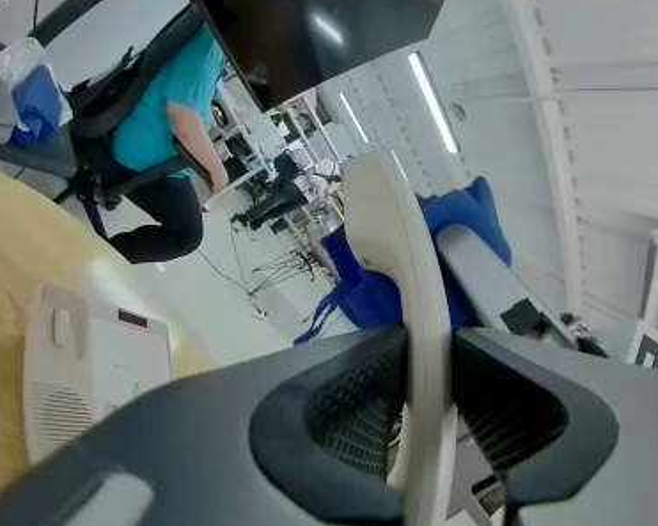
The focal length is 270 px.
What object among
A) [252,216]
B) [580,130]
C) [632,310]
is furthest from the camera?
[252,216]

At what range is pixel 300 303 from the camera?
342.5 cm

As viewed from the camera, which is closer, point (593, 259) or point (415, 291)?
point (415, 291)

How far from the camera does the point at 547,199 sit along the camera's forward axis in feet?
6.696

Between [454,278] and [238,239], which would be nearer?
[454,278]

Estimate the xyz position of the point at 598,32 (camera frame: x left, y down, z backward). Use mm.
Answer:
(-1500, -1344, -638)

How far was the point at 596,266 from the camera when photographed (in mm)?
1875

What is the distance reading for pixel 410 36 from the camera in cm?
70.9

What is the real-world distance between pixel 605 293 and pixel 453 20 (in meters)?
3.395

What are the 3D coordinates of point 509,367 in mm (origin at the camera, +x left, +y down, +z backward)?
(-51, 35, -69)

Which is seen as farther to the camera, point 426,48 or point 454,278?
point 426,48

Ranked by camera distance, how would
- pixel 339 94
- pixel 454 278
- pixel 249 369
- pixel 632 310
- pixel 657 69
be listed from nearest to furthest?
pixel 249 369, pixel 454 278, pixel 657 69, pixel 632 310, pixel 339 94

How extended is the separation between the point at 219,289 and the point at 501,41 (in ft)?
10.234

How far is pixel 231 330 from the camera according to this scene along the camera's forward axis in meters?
2.150

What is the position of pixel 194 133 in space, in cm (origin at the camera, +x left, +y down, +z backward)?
(48.1, -40.4, -85.8)

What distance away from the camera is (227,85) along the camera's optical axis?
2632 millimetres

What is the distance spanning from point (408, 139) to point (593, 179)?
311.0 centimetres

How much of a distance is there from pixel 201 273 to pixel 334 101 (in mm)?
3829

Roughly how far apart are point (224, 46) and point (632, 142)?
7.480 ft

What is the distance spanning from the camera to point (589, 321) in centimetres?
248.5

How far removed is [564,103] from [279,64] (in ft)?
6.745

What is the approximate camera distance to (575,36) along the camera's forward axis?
0.792 m

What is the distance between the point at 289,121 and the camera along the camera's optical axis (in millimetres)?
4384
